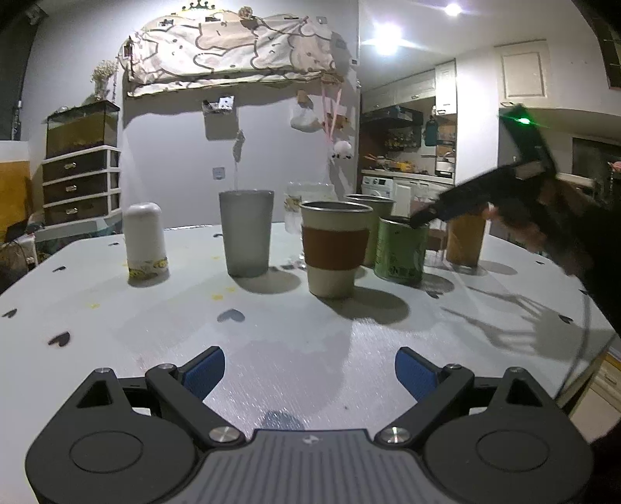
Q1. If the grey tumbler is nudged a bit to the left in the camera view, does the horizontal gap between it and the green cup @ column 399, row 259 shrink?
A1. No.

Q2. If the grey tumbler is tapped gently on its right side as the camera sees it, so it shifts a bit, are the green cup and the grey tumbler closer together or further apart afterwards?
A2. Further apart.

